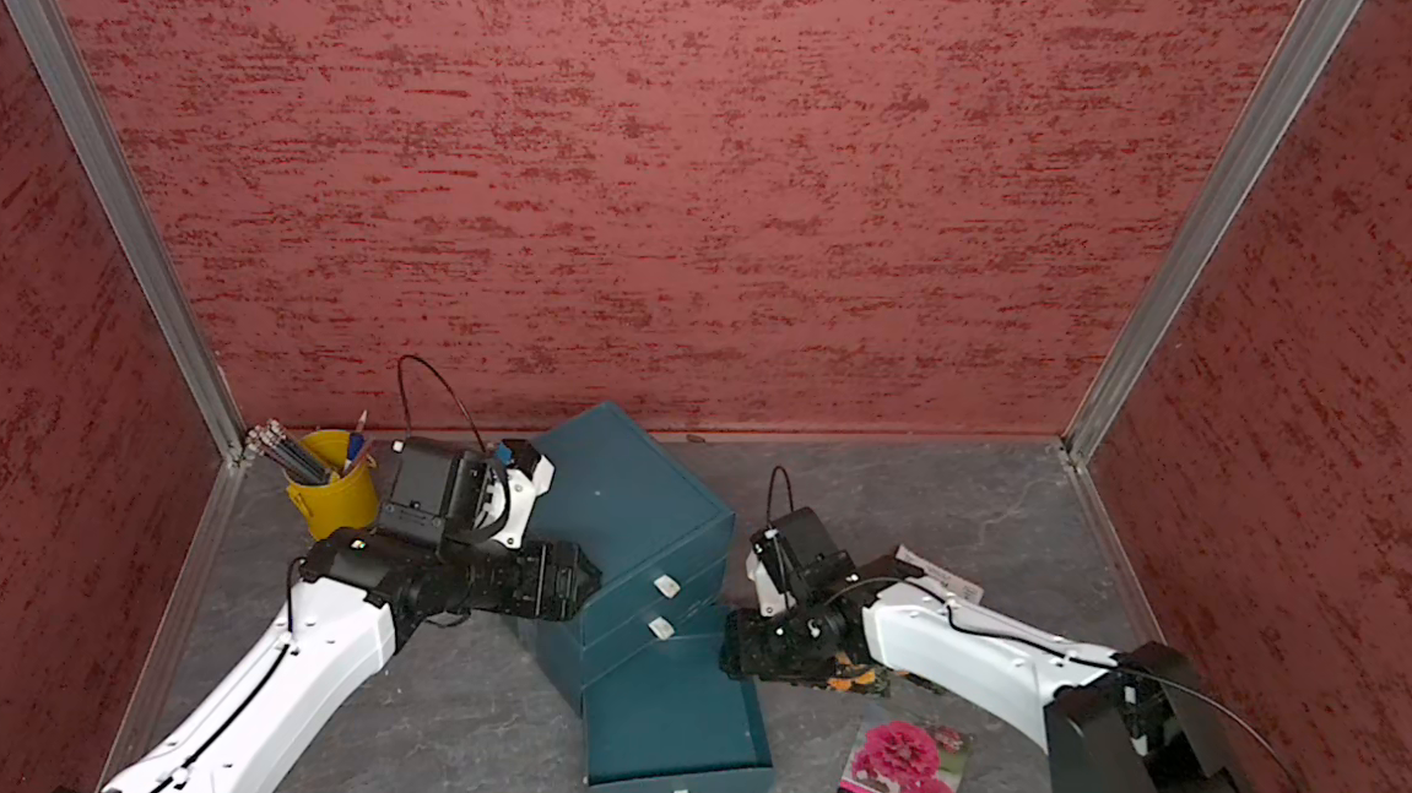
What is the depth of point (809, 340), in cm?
114.1
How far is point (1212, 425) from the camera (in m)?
1.013
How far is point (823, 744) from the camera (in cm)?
95.4
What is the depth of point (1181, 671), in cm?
51.2
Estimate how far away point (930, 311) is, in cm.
110.9
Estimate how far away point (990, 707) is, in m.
0.592
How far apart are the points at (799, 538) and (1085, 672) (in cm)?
27.5
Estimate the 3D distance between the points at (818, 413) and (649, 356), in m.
0.264
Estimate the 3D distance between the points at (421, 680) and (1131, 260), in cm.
96.2
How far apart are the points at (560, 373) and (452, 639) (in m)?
0.387
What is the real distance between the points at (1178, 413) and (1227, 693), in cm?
33.4
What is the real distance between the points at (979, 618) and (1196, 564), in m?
0.618
